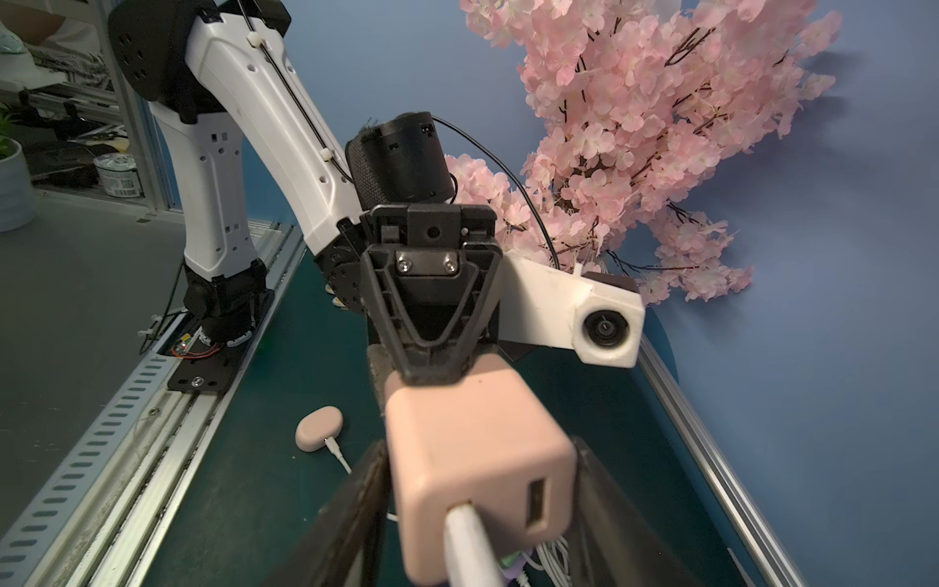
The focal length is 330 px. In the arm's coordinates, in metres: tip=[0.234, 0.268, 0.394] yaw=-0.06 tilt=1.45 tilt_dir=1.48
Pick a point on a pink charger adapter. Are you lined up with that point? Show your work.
Pink charger adapter: pixel (472, 446)
Where the gripper would land if lowered vertically: (472, 462)
Error right in the picture ≈ -0.006 m
Error up in the picture ≈ -0.006 m (measured parallel to the ground, though from here the point appears above the landing spot)
Picture right, in the arm's axes = (cos(yaw), sin(yaw)) = (cos(-0.06), sin(-0.06)) = (0.998, -0.060)
Picture up, in the arm's axes = (-sin(yaw), cos(yaw)) = (0.060, 0.998)
Move = error right × picture right + error up × picture up = -0.006 × (0.998, -0.060) + (-0.006) × (0.060, 0.998) = (-0.006, -0.006) m
Target = tip + move = (0.234, 0.268) + (-0.006, -0.006) = (0.228, 0.262) m
Distance to move = √((-0.006)² + (-0.006)²) = 0.008 m
Lined up (within 0.02 m)? 0.008 < 0.02, so yes
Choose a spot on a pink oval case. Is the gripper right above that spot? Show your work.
Pink oval case: pixel (319, 429)
Where the gripper would land if lowered vertically: (472, 462)
Error right in the picture ≈ -0.111 m
Error up in the picture ≈ 0.210 m
Picture right, in the arm's axes = (cos(yaw), sin(yaw)) = (cos(-0.06), sin(-0.06)) = (0.998, -0.060)
Picture up, in the arm's axes = (-sin(yaw), cos(yaw)) = (0.060, 0.998)
Move = error right × picture right + error up × picture up = -0.111 × (0.998, -0.060) + 0.210 × (0.060, 0.998) = (-0.098, 0.216) m
Target = tip + move = (0.234, 0.268) + (-0.098, 0.216) = (0.136, 0.484) m
Distance to move = √((-0.098)² + 0.216²) = 0.237 m
Lined up (within 0.02 m)? 0.237 ≥ 0.02, so no
